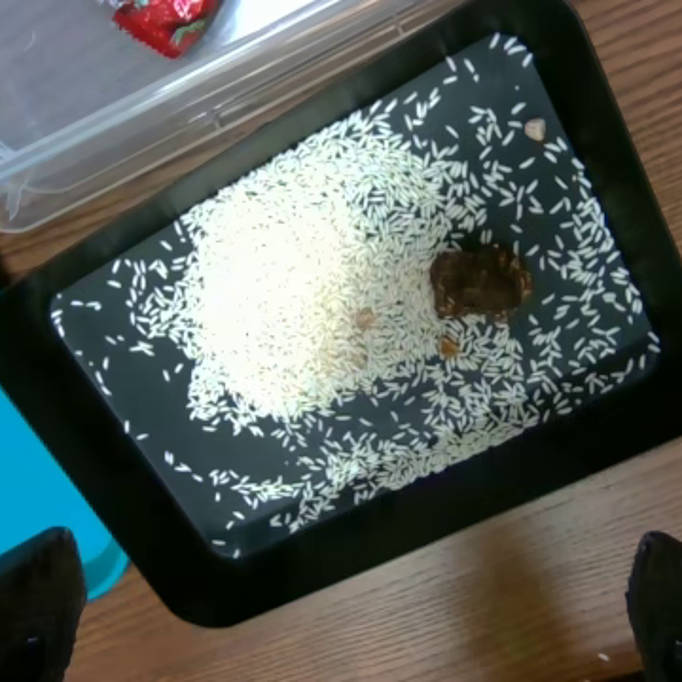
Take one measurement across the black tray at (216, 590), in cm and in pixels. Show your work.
True size ~ 19.5 cm
Opposite edges: (257, 134), (435, 537)
Size in the image = sqrt((435 - 257)**2 + (537 - 134)**2) = 441 px
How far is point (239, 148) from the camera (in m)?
0.24
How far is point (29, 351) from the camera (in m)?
0.28
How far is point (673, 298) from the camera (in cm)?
25.1
